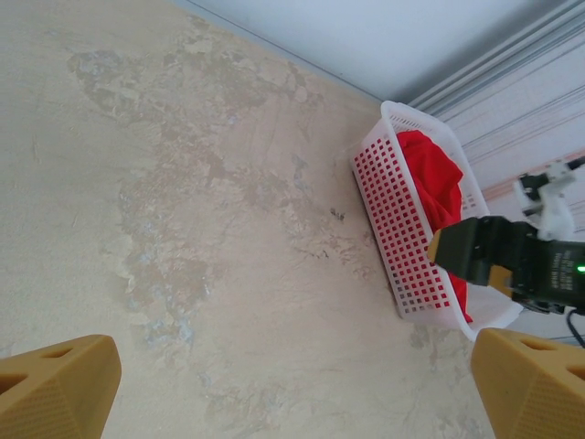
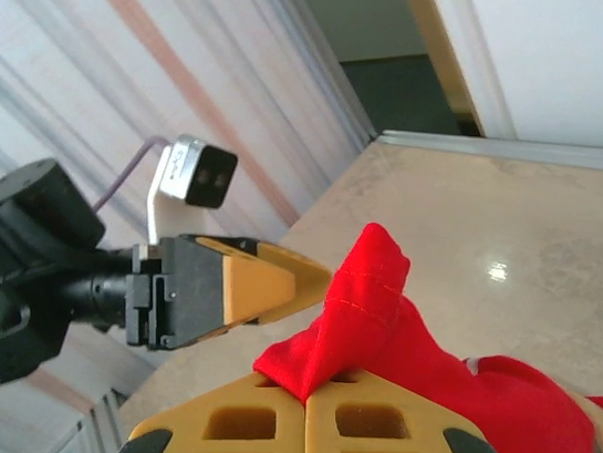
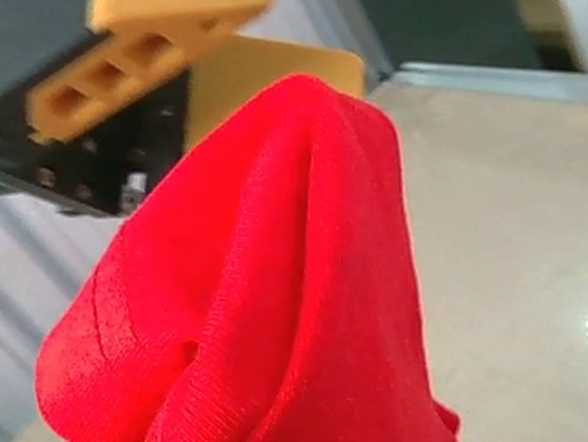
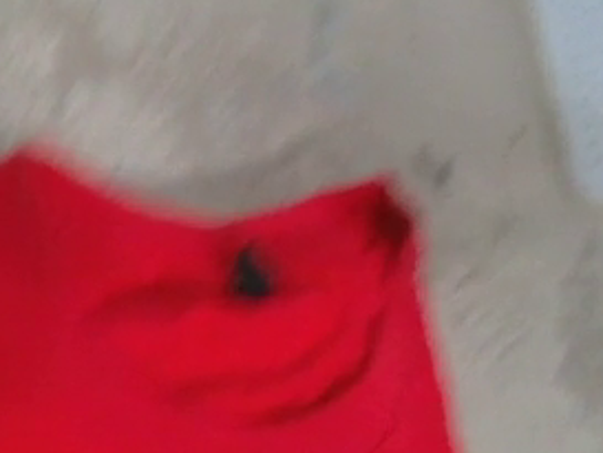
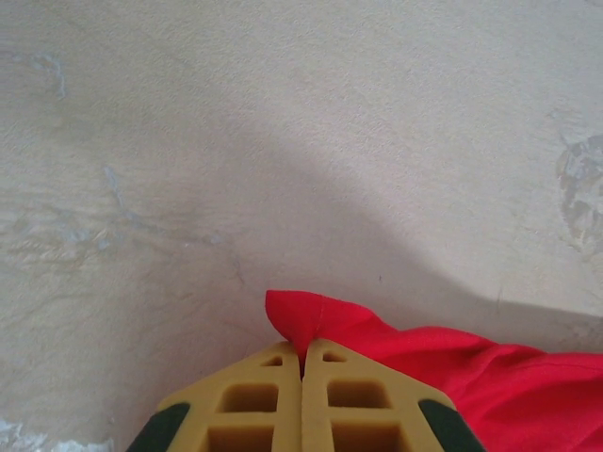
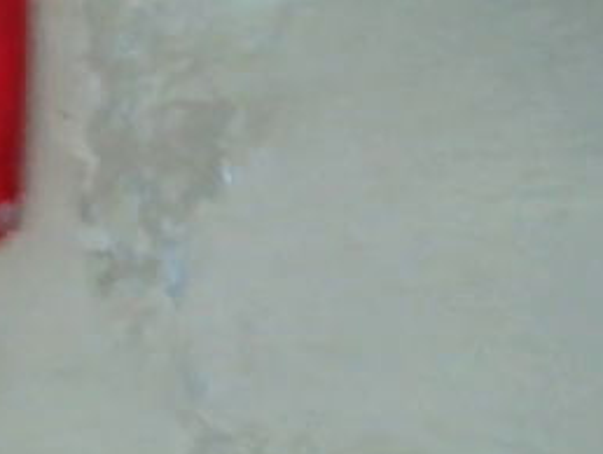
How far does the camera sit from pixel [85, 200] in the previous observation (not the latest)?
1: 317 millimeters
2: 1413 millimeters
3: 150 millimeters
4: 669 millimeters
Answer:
3
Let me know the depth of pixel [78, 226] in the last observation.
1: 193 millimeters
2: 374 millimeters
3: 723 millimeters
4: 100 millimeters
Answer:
2
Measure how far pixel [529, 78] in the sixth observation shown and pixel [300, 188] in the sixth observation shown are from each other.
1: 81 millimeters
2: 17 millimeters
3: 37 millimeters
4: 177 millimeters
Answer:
1
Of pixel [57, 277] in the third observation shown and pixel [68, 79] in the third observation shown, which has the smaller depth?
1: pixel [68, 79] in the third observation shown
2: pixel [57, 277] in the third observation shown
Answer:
1
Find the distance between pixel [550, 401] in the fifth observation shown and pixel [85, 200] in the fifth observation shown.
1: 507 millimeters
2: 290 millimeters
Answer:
2
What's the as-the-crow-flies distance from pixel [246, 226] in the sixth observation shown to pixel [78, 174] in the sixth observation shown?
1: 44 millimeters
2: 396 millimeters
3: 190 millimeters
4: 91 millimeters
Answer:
4
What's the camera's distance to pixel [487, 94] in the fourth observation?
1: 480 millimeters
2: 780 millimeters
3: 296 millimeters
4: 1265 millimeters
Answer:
1
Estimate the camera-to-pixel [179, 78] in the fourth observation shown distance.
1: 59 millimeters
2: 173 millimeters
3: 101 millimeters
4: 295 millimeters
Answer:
4
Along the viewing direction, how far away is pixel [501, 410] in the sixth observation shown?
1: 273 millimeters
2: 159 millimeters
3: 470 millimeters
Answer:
1
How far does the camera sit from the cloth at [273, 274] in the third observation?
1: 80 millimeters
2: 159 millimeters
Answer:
1
